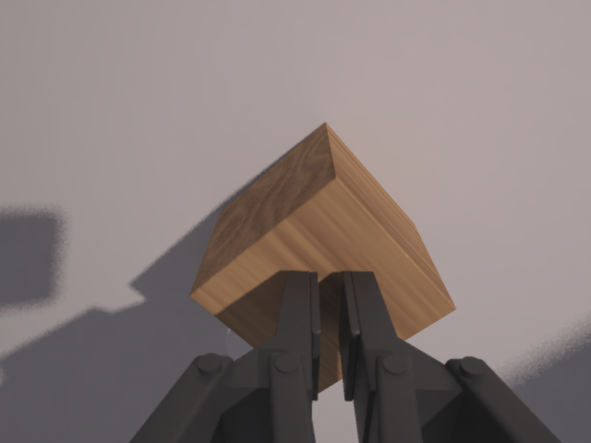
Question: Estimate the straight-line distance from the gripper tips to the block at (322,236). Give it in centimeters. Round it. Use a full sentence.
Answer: The block at (322,236) is located 2 cm from the end effector's fingertips.

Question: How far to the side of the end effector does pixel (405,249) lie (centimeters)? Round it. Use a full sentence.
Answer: The lateral move that lines the hand up with pixel (405,249) is 2 cm to the right.

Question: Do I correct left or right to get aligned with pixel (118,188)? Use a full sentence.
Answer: To bring the tool in line with pixel (118,188), nudge it left.

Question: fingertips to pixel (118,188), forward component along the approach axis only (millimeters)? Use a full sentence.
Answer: The forward offset of pixel (118,188) from the gripper's fingertips along the approach axis is 57 mm.

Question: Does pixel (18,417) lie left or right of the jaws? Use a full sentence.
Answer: To bring the tool in line with pixel (18,417), nudge it left.

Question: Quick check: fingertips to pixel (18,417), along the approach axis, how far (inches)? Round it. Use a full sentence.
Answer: Projected onto the approach axis, the distance from the fingertips to pixel (18,417) comes to 2 in.

